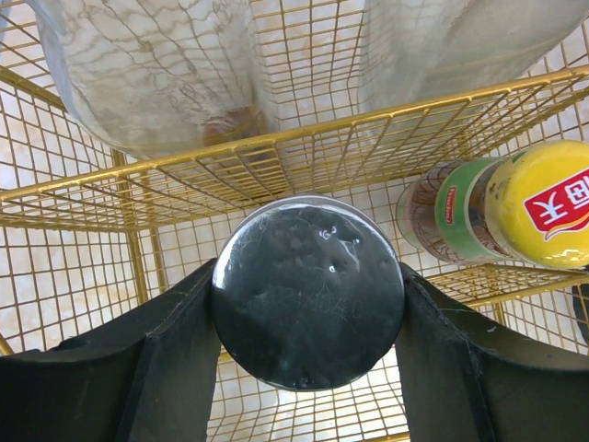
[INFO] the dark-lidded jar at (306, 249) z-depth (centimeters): 11.1
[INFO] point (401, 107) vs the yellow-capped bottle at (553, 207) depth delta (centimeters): 3.0
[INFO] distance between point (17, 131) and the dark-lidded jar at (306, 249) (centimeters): 34.4
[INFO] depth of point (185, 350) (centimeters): 9.9
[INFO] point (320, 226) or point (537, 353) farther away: point (320, 226)
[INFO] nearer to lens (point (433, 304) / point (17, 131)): point (433, 304)
